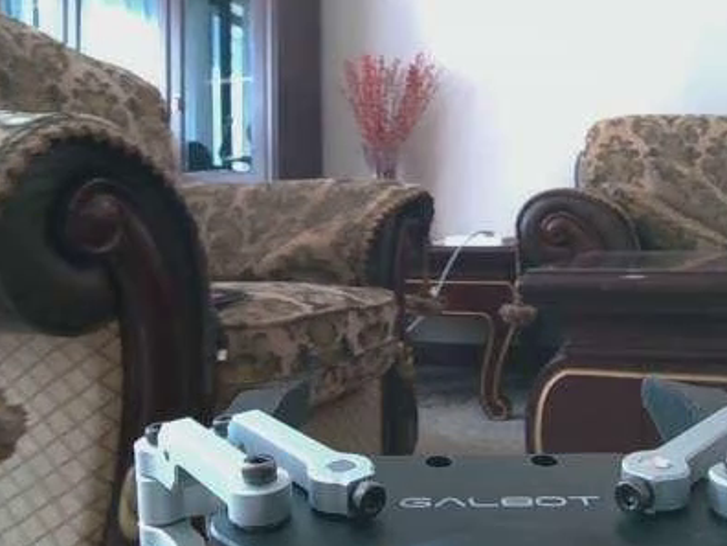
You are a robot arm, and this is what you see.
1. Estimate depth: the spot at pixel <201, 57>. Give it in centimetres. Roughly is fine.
Close to 291 centimetres.
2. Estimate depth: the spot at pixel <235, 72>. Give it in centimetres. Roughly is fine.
Close to 286 centimetres.
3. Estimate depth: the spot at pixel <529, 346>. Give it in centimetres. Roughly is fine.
Close to 243 centimetres.
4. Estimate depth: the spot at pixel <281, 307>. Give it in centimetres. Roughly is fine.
Close to 105 centimetres.
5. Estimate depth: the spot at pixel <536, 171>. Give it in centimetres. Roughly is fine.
Close to 277 centimetres.
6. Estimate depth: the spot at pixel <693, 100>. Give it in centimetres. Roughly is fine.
Close to 254 centimetres.
